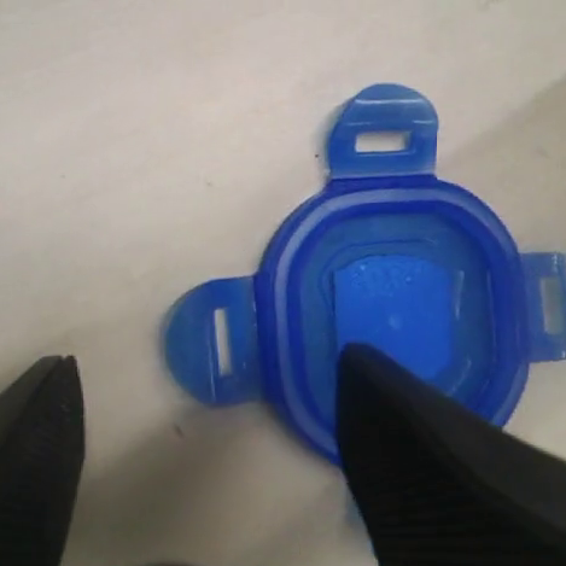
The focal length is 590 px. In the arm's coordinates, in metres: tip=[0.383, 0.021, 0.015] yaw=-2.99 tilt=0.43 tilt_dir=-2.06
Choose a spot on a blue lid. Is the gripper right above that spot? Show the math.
Blue lid: at (394, 262)
Where the gripper would land: (170, 381)
Offset right in the picture: about 0.065 m
Offset up in the picture: about 0.030 m
Picture right, in the arm's axes = (cos(yaw), sin(yaw)) = (cos(-2.99), sin(-2.99)) = (-0.989, -0.151)
Picture up, in the arm's axes = (-sin(yaw), cos(yaw)) = (0.151, -0.989)
Move = offset right * picture right + offset up * picture up = 0.065 * (-0.989, -0.151) + 0.030 * (0.151, -0.989) = (-0.060, -0.039) m
Target = tip + move = (0.383, 0.021) + (-0.060, -0.039) = (0.323, -0.018) m
Distance to move = sqrt((-0.060)^2 + (-0.039)^2) = 0.072 m
Lined up (within 0.02 m)? 0.072 >= 0.02, so no
